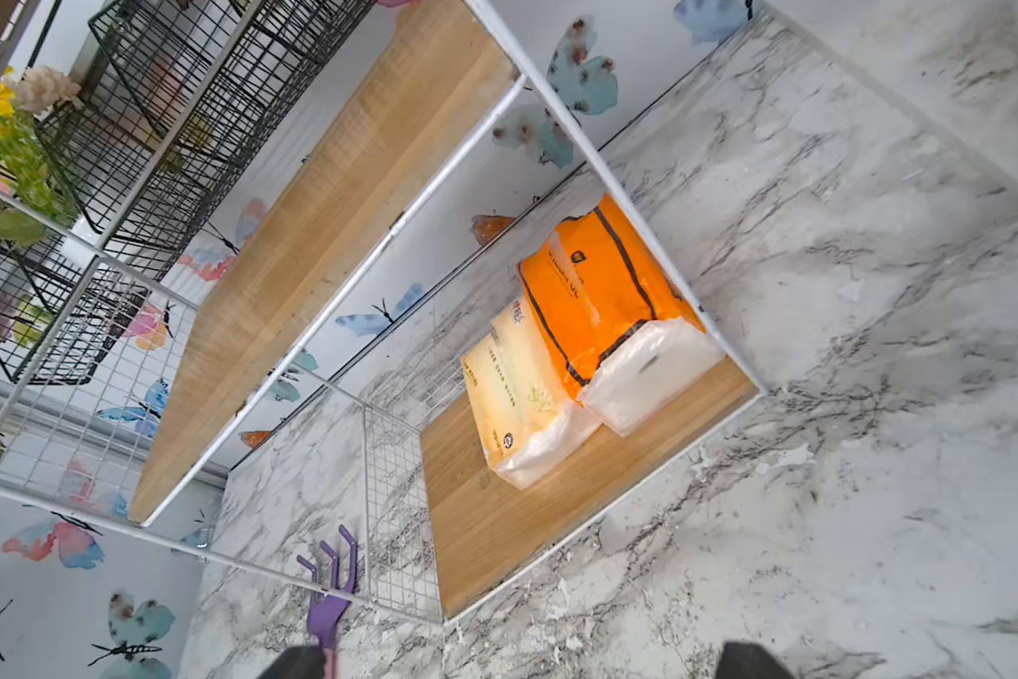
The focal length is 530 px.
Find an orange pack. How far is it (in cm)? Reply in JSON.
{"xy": [600, 289], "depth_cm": 35.3}
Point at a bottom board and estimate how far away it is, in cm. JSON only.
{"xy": [495, 521], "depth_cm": 43.4}
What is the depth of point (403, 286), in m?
0.725
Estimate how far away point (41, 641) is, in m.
0.687
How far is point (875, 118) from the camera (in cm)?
37.5
